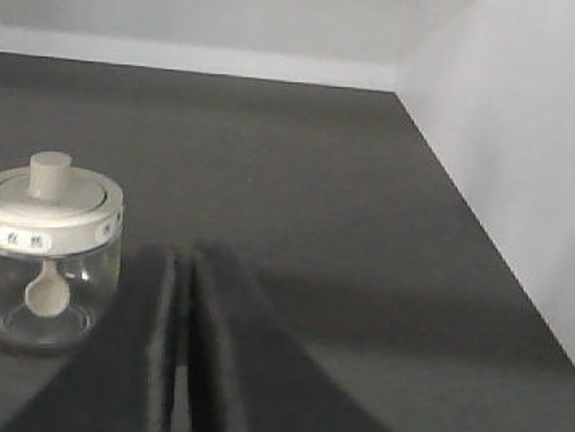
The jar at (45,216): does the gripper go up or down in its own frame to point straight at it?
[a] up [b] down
b
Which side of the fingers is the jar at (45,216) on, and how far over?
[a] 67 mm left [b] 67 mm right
a
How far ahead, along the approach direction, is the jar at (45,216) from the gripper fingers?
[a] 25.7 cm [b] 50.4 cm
a
